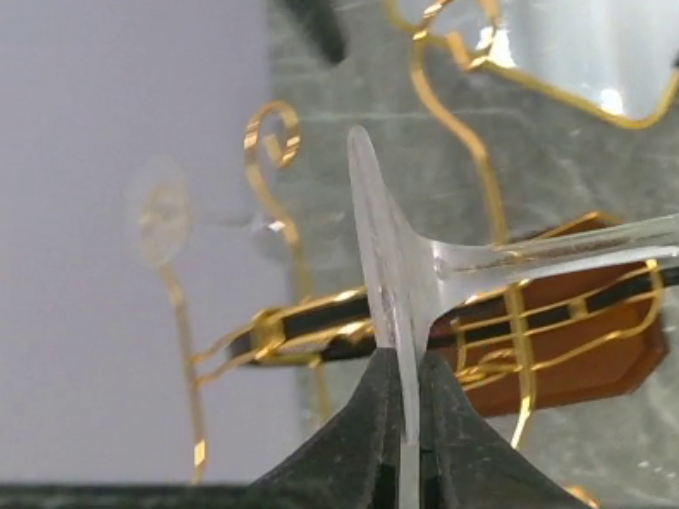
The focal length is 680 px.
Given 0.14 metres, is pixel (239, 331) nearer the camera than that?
no
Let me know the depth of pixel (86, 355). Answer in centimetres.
59.6 centimetres, roughly.
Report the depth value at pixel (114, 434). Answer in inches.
That's 23.7 inches.
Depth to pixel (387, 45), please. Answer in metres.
Pixel (387, 45) sits about 0.665 metres away.
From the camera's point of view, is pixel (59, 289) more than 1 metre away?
no
